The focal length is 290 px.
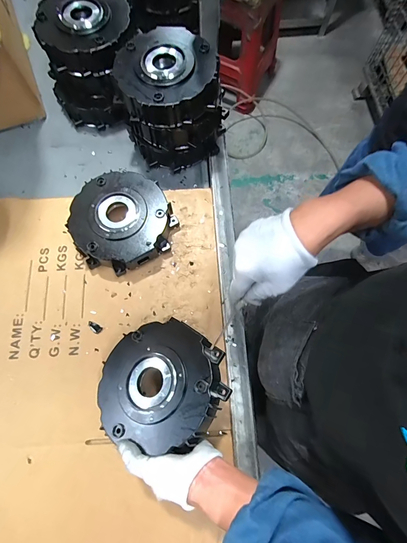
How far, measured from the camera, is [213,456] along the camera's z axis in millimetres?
347

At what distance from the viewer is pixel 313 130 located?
1.64 meters

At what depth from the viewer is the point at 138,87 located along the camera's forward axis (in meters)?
0.46

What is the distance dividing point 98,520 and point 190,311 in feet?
1.08

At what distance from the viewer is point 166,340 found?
0.41 meters

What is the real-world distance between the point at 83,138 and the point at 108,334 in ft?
1.38

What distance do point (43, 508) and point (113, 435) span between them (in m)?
0.18

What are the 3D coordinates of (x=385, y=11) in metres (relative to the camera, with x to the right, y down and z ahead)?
(1.167, -1.668, 1.841)

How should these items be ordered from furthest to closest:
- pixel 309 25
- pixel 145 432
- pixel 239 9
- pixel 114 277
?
pixel 309 25 → pixel 239 9 → pixel 114 277 → pixel 145 432

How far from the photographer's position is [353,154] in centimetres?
83.8

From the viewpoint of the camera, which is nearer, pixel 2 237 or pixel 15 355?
pixel 15 355

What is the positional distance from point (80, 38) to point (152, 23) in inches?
9.43

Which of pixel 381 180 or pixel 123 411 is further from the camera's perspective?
pixel 123 411

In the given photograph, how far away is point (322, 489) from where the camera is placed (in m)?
0.38

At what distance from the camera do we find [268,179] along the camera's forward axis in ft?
4.96

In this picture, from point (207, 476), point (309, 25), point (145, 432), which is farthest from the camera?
point (309, 25)

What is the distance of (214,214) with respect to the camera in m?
0.55

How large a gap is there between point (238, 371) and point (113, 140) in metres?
0.53

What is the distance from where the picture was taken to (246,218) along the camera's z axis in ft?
4.73

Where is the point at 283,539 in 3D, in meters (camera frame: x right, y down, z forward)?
(0.077, 0.257, 0.275)

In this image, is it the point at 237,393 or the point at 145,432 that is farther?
the point at 237,393

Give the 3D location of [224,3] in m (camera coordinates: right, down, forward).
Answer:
(0.085, -1.101, 1.178)

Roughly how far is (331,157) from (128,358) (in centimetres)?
158.4
